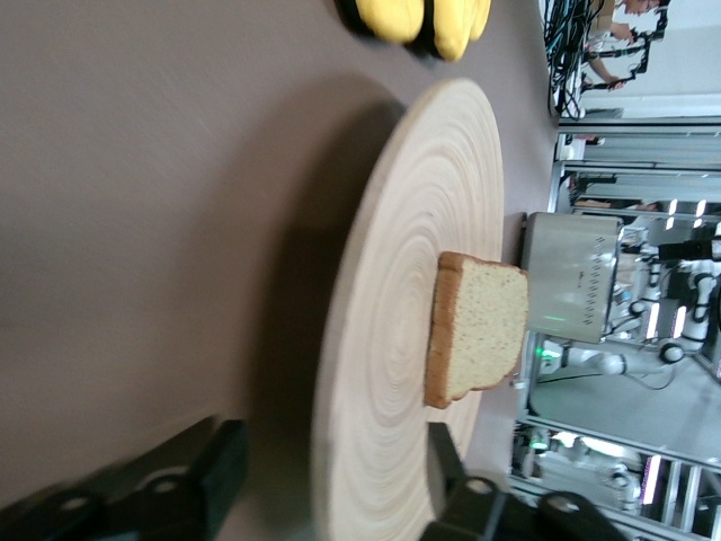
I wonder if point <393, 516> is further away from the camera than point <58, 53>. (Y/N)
Y.

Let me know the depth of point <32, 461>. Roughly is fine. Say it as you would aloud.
Ninety-seven millimetres.

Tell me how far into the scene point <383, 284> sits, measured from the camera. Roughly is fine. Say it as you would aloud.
Two hundred seventeen millimetres.

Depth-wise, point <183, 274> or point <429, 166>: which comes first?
Point <183, 274>.

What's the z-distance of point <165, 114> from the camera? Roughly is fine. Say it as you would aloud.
One hundred sixteen millimetres.

